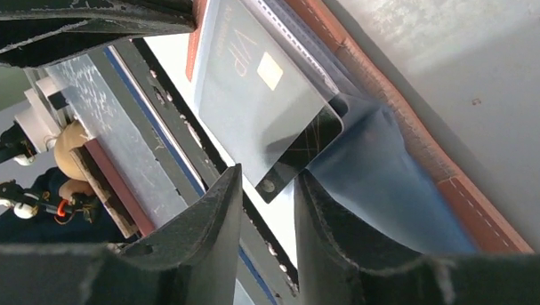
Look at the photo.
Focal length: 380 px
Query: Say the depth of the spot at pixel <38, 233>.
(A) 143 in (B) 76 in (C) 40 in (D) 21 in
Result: C
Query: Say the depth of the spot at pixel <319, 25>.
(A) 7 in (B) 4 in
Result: B
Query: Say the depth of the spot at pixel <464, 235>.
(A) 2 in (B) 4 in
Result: B
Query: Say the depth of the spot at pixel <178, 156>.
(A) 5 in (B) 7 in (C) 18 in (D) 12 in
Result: D
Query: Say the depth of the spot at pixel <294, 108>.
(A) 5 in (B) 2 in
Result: A
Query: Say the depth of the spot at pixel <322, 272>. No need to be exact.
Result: 3 in.
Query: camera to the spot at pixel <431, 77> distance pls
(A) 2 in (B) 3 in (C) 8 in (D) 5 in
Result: B
